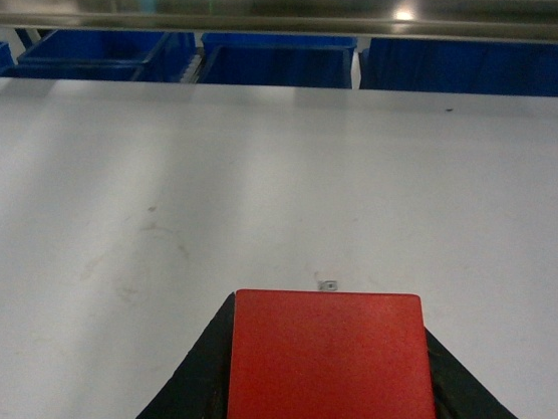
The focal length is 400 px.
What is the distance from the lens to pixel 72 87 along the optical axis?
0.447 m

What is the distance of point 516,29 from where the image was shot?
0.339m

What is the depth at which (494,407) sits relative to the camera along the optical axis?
0.066m

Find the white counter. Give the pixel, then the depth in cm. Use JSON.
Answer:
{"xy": [248, 191], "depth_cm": 35.0}

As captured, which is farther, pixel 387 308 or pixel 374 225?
pixel 374 225

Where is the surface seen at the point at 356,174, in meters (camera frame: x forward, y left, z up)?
(0.360, -0.070, 0.031)

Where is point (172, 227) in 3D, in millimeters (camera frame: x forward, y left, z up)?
(328, 87, -15)

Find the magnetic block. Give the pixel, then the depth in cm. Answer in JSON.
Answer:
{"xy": [329, 371], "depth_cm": 7.0}

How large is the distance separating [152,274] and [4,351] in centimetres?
10.7

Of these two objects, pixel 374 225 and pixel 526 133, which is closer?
pixel 374 225

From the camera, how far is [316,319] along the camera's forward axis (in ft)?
0.245

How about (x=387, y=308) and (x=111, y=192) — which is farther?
(x=111, y=192)

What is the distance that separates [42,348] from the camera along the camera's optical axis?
26.7 cm

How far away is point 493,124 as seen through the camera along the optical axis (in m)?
0.398

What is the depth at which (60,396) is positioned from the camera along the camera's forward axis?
9.78 inches

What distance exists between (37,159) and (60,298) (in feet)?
0.530

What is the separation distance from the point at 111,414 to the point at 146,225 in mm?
143

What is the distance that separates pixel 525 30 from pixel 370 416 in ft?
1.245

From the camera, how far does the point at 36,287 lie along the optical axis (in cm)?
29.6
